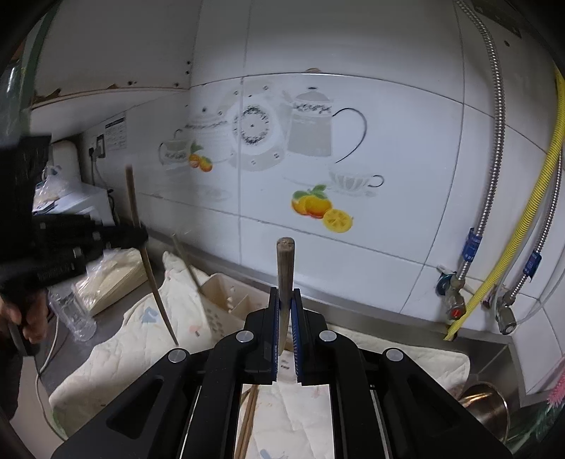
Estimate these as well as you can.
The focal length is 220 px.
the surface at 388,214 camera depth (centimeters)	28.4
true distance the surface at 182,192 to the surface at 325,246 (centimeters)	32.1
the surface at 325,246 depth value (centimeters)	35.0
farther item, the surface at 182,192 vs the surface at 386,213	surface at 182,192
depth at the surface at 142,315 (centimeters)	40.3
